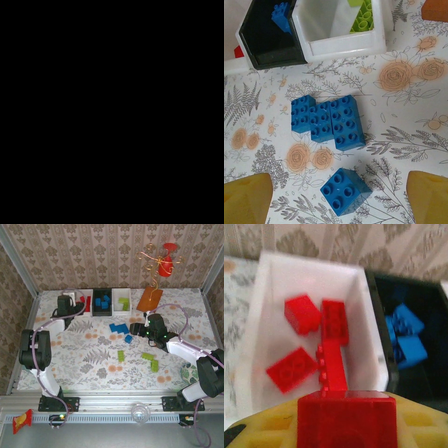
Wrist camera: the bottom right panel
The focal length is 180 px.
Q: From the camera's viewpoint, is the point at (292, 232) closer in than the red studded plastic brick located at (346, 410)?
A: no
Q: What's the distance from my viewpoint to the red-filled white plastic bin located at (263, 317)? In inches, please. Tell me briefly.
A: About 7.1 inches.
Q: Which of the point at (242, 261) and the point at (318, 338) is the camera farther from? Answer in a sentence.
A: The point at (242, 261) lies farther out.
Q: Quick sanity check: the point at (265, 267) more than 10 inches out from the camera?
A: no
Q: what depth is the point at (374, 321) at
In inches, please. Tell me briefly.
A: Around 7.4 inches.
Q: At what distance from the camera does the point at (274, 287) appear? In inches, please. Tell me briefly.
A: Depth: 8.9 inches.
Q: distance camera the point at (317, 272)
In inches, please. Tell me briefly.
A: Approximately 8.6 inches.
